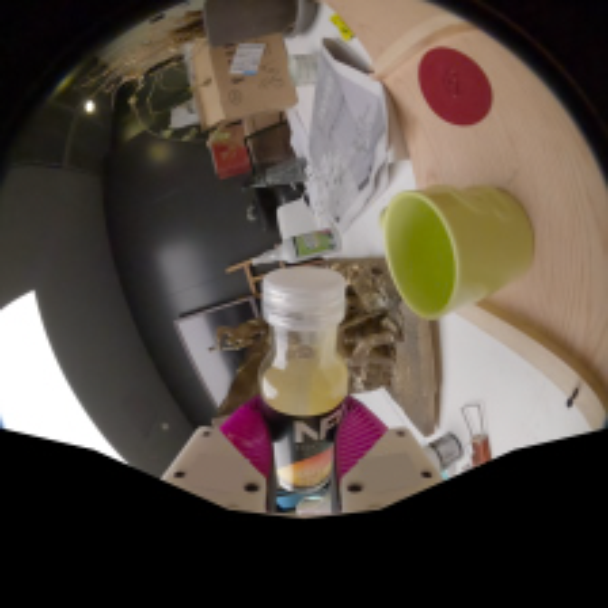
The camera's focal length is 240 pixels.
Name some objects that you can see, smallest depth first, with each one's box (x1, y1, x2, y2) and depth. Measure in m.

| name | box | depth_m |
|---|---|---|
| small glass bottle | [261, 269, 347, 491] | 0.104 |
| green cup | [380, 185, 535, 320] | 0.155 |
| small glass bottle | [423, 434, 464, 478] | 0.237 |
| newspaper | [299, 41, 399, 231] | 0.335 |
| brown crumpled material | [217, 258, 437, 437] | 0.373 |
| white glue bottle | [252, 228, 342, 266] | 0.581 |

